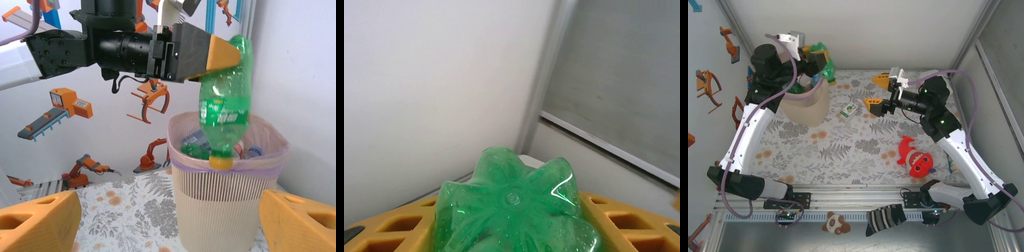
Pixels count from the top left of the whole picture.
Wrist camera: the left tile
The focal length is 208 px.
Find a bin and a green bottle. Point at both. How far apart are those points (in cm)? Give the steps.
Bin: pixel (226, 210), depth ≈ 42.4 cm
Green bottle: pixel (225, 105), depth ≈ 24.3 cm
Gap in the image plane ≈ 20.5 cm
Depth gap = 42.4 - 24.3 = 18.1 cm
Straight-line distance = √(gap in the image plane² + depth gap²) = √(20.5² + 18.1²) = 27.3 cm
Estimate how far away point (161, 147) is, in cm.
87.7
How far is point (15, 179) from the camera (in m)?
0.73
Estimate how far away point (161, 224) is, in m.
0.60
